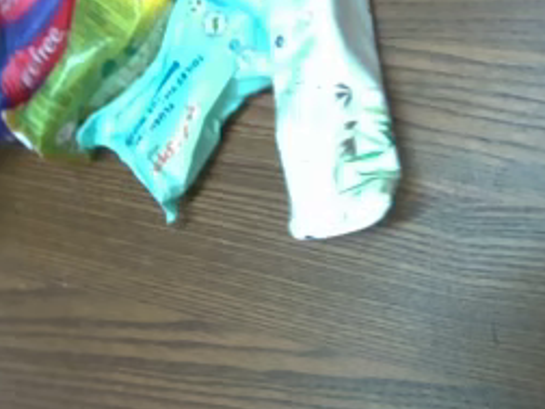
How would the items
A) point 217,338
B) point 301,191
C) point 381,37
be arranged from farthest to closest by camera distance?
point 217,338 > point 381,37 > point 301,191

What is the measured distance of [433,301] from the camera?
352 mm

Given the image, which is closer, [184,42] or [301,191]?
[301,191]

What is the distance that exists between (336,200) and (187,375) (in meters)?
0.149

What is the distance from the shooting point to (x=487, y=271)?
1.124 ft

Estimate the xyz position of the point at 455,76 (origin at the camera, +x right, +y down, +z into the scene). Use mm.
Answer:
(91, -63, 350)

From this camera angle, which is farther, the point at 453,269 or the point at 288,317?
the point at 288,317

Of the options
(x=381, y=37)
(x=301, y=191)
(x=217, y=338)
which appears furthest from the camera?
(x=217, y=338)

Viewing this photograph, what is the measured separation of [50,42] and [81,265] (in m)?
0.134

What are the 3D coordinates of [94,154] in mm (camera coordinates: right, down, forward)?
(-107, -29, 425)

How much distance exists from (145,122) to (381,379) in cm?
18.3

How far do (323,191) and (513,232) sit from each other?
0.315ft

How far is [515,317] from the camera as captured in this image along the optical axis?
0.337 m

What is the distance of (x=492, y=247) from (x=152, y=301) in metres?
0.195

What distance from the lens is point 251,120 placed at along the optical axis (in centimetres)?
39.0

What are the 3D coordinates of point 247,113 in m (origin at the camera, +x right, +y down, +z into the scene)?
(-0.014, -0.050, 0.391)

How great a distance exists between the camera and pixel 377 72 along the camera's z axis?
0.343 m

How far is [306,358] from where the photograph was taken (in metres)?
0.376

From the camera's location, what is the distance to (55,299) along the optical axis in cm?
43.7

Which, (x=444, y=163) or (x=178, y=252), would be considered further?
(x=178, y=252)

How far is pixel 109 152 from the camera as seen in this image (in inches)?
16.69

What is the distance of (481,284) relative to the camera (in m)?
0.344

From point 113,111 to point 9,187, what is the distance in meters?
0.113
